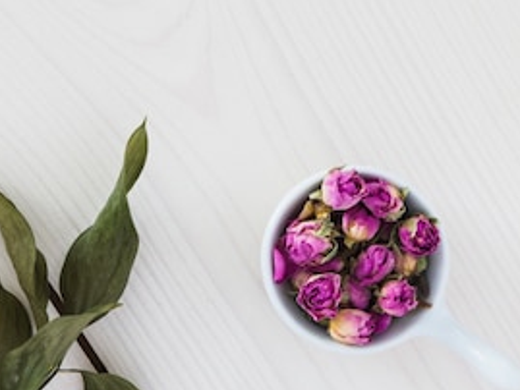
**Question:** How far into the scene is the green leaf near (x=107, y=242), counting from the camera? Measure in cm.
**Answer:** 80.7 cm.

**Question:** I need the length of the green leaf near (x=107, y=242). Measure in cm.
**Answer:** 7.3 cm.

